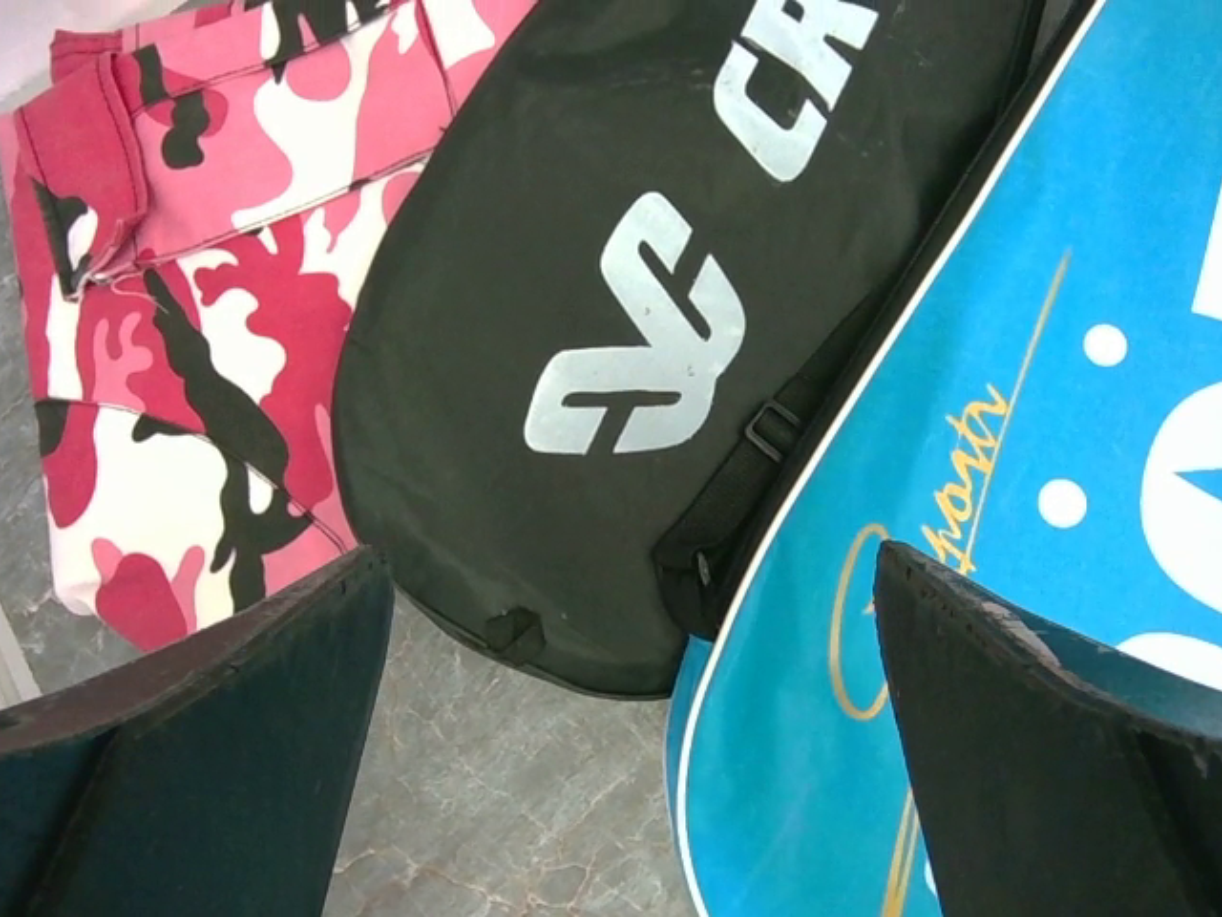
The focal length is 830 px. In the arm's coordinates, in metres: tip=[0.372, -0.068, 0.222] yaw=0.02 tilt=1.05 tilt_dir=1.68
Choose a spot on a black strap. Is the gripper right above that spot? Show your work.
Black strap: at (692, 554)
Where the gripper would land: (706, 580)
Offset right in the image ~ -0.006 m
Offset up in the image ~ 0.010 m
Image right, in the arm's axes = (cos(yaw), sin(yaw)) = (cos(0.02), sin(0.02)) = (1.000, 0.020)
Image up, in the arm's axes = (-sin(yaw), cos(yaw)) = (-0.020, 1.000)
Move = offset right * image right + offset up * image up = -0.006 * (1.000, 0.020) + 0.010 * (-0.020, 1.000) = (-0.006, 0.010) m
New position = tip + move = (0.372, -0.068) + (-0.006, 0.010) = (0.366, -0.058) m
Distance to move = sqrt((-0.006)**2 + 0.010**2) = 0.012 m
Lined up (within 0.02 m)? 0.012 < 0.02, so yes
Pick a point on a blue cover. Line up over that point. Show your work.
Blue cover: at (1131, 428)
Where the gripper would land: (706, 580)
Offset right in the image ~ 0.157 m
Offset up in the image ~ 0.053 m
Image right, in the arm's axes = (cos(yaw), sin(yaw)) = (cos(0.02), sin(0.02)) = (1.000, 0.020)
Image up, in the arm's axes = (-sin(yaw), cos(yaw)) = (-0.020, 1.000)
Move = offset right * image right + offset up * image up = 0.157 * (1.000, 0.020) + 0.053 * (-0.020, 1.000) = (0.156, 0.056) m
New position = tip + move = (0.372, -0.068) + (0.156, 0.056) = (0.528, -0.012) m
Distance to move = sqrt(0.156**2 + 0.056**2) = 0.166 m
Lined up before the move (within 0.02 m)? 0.166 >= 0.02, so no
